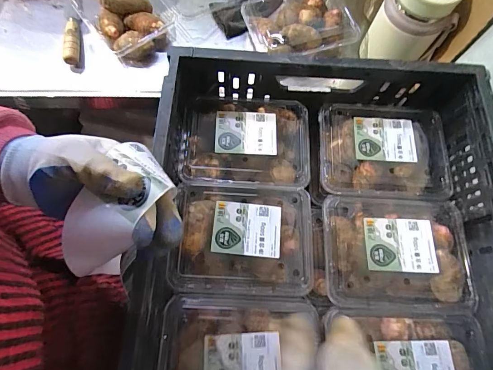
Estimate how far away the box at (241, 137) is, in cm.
46.7
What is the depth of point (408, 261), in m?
0.400
